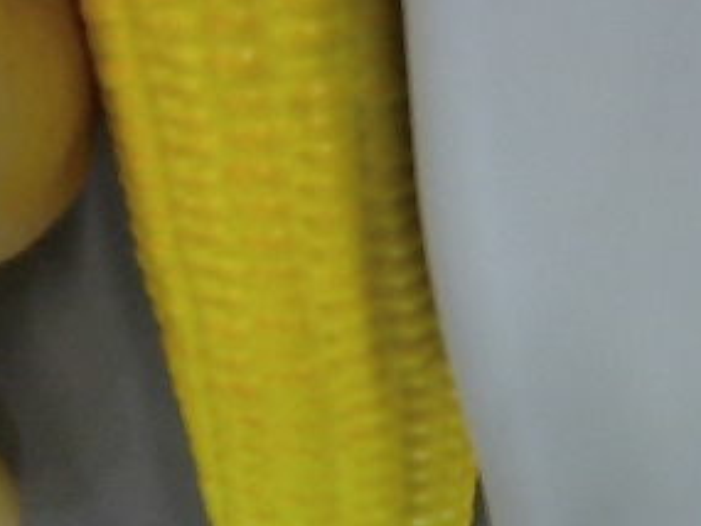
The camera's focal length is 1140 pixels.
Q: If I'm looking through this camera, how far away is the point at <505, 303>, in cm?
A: Roughly 11.0 cm from the viewpoint.
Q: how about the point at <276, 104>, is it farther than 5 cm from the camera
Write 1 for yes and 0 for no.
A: 1
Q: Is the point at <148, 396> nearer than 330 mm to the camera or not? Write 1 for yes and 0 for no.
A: 1
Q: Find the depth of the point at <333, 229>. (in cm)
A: It's roughly 13.9 cm from the lens.
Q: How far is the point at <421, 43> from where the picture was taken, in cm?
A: It's roughly 10.9 cm from the lens.
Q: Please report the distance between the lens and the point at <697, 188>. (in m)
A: Somewhere near 0.105 m.
